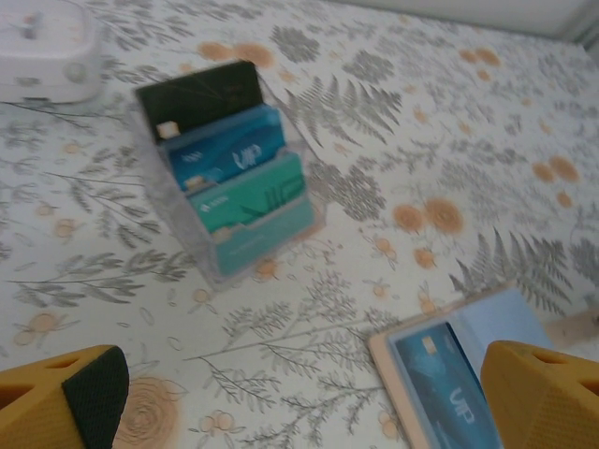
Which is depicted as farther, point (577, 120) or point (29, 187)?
point (577, 120)

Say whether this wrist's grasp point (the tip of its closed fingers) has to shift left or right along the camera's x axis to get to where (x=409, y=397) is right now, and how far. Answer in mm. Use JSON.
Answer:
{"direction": "right", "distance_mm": 74}

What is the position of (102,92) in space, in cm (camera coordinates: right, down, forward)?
(-16.2, -11.1, 30.6)

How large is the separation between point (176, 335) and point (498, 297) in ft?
0.820

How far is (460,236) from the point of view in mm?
338

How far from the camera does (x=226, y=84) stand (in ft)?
0.833

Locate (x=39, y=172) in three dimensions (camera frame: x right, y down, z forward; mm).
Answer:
(-180, -37, 256)

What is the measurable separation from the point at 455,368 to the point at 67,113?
13.76 inches

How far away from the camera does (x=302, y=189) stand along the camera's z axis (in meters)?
0.273

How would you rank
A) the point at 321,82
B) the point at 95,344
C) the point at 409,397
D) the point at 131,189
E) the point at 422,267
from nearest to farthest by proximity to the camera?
the point at 95,344 → the point at 409,397 → the point at 131,189 → the point at 422,267 → the point at 321,82

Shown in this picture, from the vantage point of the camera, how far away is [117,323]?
8.78 inches

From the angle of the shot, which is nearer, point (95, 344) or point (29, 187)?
point (95, 344)

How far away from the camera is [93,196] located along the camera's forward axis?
0.258m

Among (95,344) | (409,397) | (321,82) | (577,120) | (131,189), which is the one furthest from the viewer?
(577,120)

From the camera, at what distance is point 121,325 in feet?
0.731

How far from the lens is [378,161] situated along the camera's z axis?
14.02 inches

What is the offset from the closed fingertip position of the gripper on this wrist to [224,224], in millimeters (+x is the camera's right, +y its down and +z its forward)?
(-47, -35, 142)

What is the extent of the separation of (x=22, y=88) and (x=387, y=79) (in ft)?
1.159

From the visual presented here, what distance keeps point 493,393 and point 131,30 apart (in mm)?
405

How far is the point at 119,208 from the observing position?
26.0 cm

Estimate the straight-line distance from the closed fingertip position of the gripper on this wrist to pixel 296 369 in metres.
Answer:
0.157

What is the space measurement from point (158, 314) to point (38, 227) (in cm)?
9.8

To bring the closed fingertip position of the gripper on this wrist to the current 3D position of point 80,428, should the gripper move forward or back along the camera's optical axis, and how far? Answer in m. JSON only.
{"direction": "back", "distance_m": 0.017}

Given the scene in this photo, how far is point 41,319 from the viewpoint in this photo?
21.3 centimetres

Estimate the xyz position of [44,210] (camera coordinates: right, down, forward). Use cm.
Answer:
(-16.8, -0.9, 24.4)

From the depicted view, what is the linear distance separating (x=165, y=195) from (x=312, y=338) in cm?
13.9

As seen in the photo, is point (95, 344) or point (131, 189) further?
point (131, 189)
